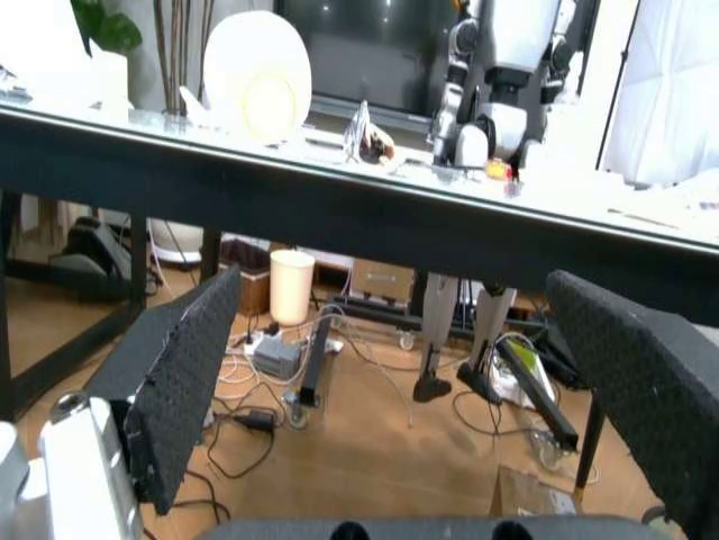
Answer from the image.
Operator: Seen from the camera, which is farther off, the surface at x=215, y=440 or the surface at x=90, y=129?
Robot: the surface at x=215, y=440
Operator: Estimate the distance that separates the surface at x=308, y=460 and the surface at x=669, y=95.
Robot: 6.8 feet
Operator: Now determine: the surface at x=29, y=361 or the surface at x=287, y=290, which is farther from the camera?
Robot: the surface at x=287, y=290
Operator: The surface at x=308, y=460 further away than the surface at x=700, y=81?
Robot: nope
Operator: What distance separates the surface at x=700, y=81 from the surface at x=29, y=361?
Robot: 9.5 feet
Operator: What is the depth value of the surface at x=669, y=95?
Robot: 5.7 feet
